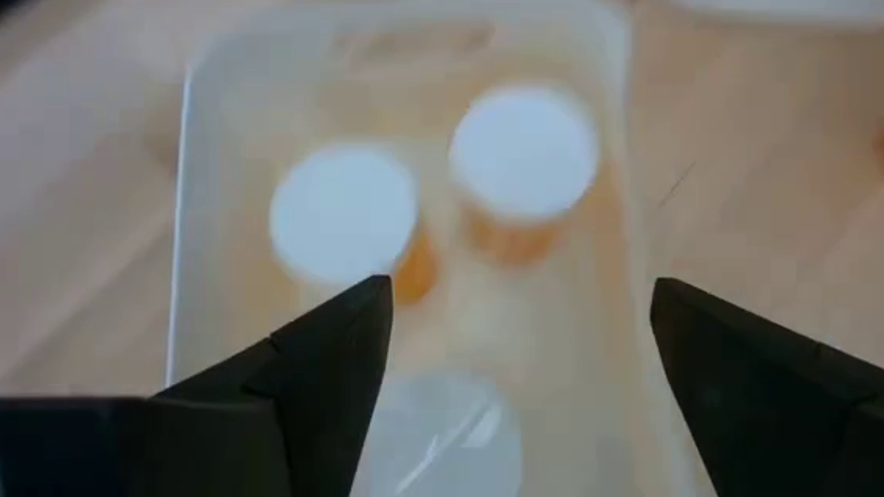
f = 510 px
Q1. The white cap at (342, 215): offset from the fingertips, in the hand frame?
A1. 4.8 centimeters left; 0.6 centimeters up; 4.2 centimeters forward

